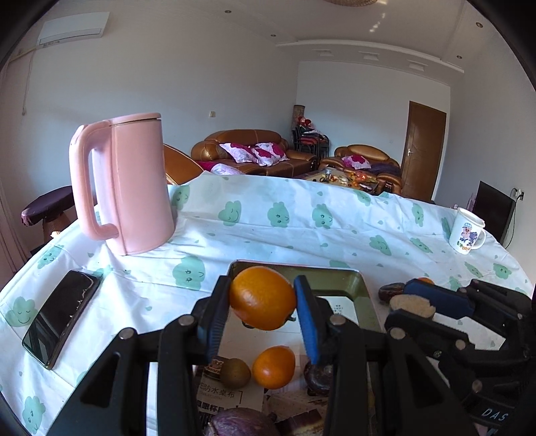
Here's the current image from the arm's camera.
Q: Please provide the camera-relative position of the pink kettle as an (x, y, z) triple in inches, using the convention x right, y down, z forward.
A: (-7.3, -4.5, 8.7)
